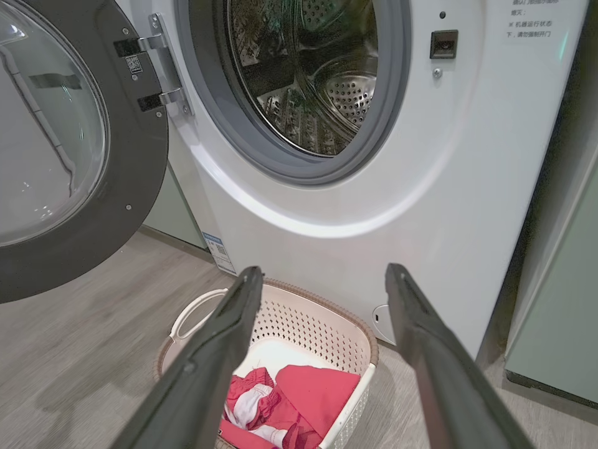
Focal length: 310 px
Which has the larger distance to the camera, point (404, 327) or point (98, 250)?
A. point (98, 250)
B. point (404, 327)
A. point (98, 250)

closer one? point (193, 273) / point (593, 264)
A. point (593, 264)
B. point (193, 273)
A. point (593, 264)

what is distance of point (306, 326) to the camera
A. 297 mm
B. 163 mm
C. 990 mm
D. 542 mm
D. 542 mm

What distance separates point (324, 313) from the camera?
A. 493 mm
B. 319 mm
A. 493 mm

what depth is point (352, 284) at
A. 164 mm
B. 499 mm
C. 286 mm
B. 499 mm

